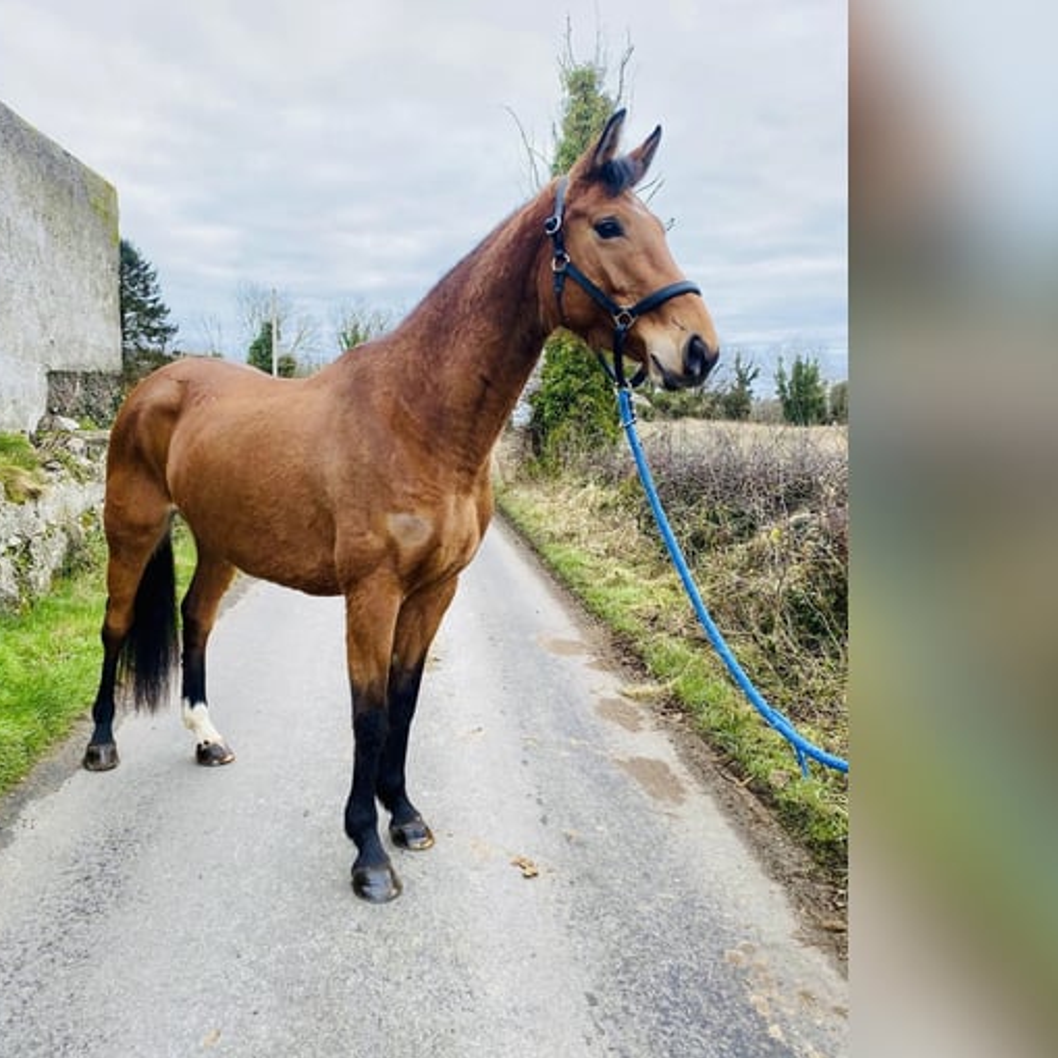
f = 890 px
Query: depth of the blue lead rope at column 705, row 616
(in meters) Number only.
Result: 2.26
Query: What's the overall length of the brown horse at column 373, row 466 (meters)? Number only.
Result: 2.84
